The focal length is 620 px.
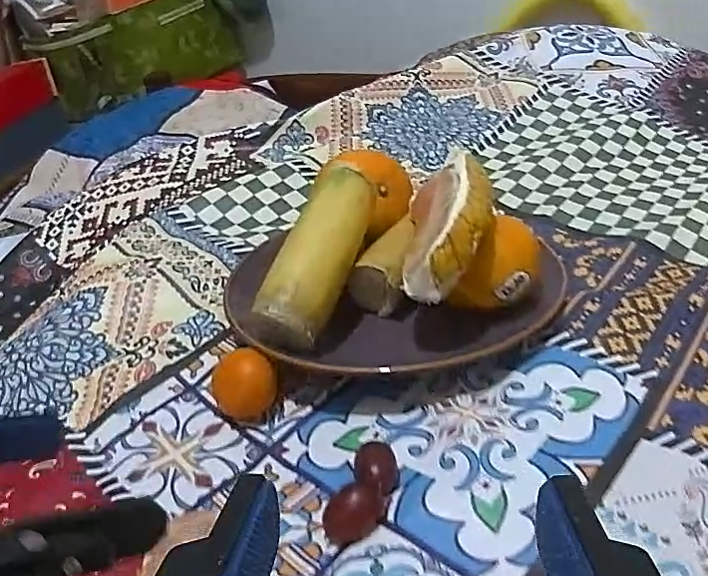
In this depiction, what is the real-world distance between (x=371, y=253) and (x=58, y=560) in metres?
0.237

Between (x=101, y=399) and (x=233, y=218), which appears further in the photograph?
(x=233, y=218)

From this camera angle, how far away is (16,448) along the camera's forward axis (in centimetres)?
19.6

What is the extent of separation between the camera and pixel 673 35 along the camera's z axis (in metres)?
1.221

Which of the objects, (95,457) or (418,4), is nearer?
(95,457)

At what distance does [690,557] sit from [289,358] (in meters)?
0.194

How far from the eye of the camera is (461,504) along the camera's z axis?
0.231m

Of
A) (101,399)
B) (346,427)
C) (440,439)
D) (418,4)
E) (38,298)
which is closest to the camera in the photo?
(440,439)

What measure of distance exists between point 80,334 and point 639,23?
1385 millimetres

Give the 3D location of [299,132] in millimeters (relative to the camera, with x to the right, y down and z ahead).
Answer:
(-51, -144, 560)

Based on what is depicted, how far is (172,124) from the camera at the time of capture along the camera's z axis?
3.530ft

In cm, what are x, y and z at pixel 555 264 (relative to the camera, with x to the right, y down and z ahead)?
(11.6, -1.5, 34.5)

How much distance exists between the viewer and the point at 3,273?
0.472 m

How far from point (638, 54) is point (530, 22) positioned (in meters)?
0.895

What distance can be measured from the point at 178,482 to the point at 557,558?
210 millimetres

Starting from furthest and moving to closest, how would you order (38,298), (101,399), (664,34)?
(664,34) > (38,298) > (101,399)

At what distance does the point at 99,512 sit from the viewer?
150 mm

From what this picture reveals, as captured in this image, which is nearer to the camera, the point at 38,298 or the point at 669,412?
the point at 669,412

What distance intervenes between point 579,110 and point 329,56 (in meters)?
1.323

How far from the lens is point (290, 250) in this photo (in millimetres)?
314

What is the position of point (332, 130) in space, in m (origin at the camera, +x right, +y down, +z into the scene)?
(-0.021, -0.147, 0.566)

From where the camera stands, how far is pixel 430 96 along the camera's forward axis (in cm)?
58.4

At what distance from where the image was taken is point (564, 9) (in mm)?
1304
